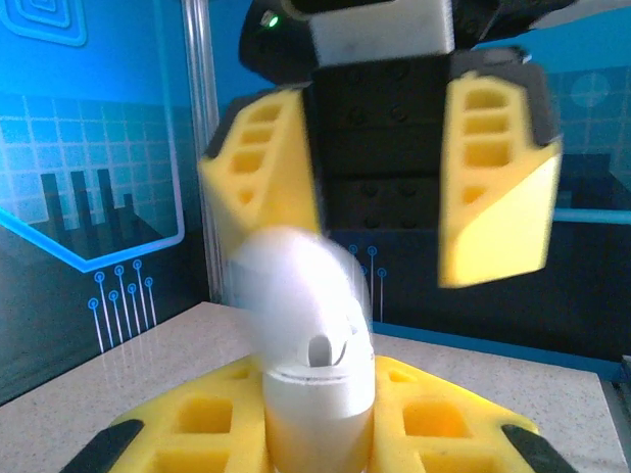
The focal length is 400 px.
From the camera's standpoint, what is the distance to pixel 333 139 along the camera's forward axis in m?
0.160

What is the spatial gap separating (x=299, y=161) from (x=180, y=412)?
8.7 centimetres

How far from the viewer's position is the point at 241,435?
5.9 centimetres

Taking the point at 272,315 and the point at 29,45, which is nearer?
the point at 272,315

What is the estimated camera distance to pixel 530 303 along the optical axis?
617 mm

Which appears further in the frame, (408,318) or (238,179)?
(408,318)

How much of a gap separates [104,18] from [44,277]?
0.410 m

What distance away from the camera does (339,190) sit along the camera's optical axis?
0.167 metres

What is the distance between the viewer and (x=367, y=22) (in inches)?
5.88

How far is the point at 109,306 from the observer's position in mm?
660

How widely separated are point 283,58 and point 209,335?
57.9cm

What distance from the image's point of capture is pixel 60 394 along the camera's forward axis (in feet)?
1.770

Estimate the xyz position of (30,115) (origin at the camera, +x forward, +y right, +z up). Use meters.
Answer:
(0.537, -0.391, 0.165)

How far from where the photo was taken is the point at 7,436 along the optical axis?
18.22 inches

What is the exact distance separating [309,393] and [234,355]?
1.984 ft

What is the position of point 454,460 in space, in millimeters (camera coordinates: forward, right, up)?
(54, 19, -31)

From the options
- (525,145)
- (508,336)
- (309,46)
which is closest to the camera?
(525,145)

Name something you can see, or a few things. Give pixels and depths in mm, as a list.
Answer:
- case [313,382]: 61 mm
